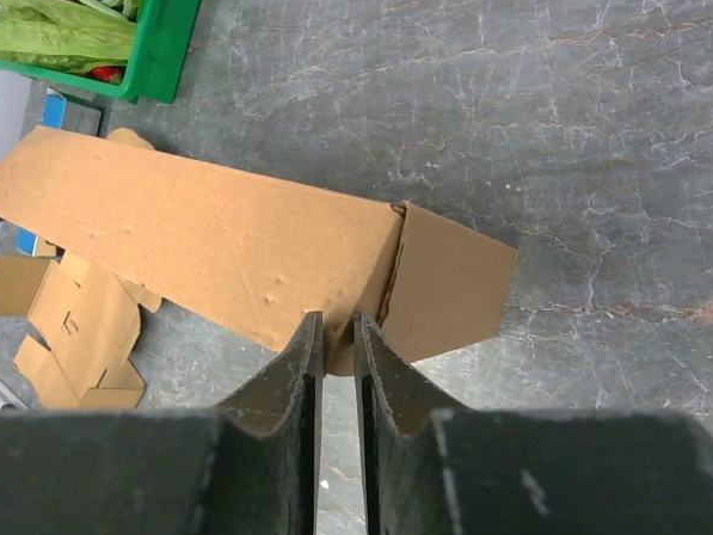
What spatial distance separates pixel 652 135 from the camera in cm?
27.5

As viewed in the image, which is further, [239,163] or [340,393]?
[239,163]

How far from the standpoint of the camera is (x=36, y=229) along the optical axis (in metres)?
0.238

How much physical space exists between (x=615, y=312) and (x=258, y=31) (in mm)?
386

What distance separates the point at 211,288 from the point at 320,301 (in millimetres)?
48

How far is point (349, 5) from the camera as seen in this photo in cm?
38.7

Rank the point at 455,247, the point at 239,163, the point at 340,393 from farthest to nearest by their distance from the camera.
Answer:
1. the point at 239,163
2. the point at 340,393
3. the point at 455,247

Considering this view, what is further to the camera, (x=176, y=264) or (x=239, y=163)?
(x=239, y=163)

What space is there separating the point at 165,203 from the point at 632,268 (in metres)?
0.259

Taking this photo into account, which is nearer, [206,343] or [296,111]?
[296,111]

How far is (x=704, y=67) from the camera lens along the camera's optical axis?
0.869 feet

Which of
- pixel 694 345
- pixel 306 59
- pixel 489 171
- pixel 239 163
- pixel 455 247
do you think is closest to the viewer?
pixel 455 247

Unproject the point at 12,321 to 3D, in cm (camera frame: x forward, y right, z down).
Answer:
(64.3, -48.8, 7.7)

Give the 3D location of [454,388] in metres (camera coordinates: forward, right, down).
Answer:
(0.325, 0.068, 0.084)

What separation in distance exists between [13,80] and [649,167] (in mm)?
830

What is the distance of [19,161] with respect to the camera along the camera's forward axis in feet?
0.879

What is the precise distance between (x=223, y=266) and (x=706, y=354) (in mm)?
259

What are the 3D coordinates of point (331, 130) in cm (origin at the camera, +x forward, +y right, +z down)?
(38.9, -2.1, -11.4)

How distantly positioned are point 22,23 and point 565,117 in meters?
0.545

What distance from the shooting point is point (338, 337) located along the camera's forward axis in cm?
14.7

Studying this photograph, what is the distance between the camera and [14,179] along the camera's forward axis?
10.38 inches

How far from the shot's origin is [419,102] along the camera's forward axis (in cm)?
35.1

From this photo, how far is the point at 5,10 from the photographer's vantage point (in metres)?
0.496
